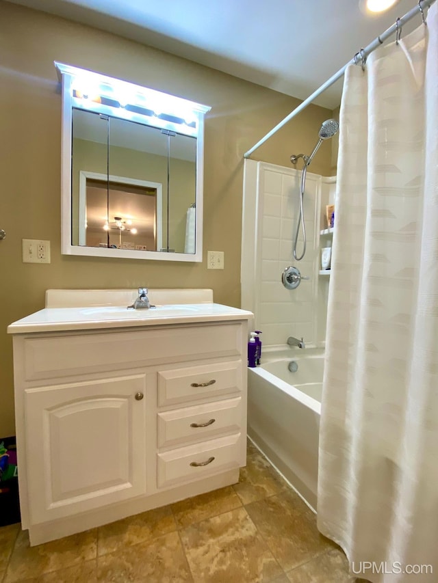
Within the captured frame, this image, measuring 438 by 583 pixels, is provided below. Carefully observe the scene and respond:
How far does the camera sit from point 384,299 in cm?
74

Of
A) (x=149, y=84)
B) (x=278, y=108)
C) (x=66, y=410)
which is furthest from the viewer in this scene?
(x=278, y=108)

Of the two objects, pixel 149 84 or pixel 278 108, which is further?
pixel 278 108

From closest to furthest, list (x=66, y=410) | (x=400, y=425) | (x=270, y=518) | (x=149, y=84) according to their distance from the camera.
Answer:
(x=400, y=425), (x=66, y=410), (x=270, y=518), (x=149, y=84)

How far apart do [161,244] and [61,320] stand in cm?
71

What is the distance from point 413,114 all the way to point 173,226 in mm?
1110

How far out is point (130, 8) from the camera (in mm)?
1191

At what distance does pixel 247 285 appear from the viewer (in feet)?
5.50

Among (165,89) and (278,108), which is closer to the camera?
(165,89)

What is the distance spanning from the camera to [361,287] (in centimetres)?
78

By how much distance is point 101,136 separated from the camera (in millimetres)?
1324

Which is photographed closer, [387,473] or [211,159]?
[387,473]

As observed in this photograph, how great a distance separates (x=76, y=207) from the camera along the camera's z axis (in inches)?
50.4

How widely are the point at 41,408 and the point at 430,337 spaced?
1.14m

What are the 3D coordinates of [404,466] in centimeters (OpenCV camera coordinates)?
(48, 46, 68)

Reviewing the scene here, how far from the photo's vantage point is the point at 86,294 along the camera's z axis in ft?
4.21

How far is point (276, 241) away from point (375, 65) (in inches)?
41.6

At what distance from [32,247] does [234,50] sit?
1.48 meters

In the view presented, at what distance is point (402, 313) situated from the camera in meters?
0.71

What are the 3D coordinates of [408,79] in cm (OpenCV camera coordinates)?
(52, -58, 71)

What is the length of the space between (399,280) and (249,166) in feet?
4.11

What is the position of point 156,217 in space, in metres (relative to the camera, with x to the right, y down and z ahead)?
(-0.35, -0.41, 1.44)

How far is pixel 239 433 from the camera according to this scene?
1.15m
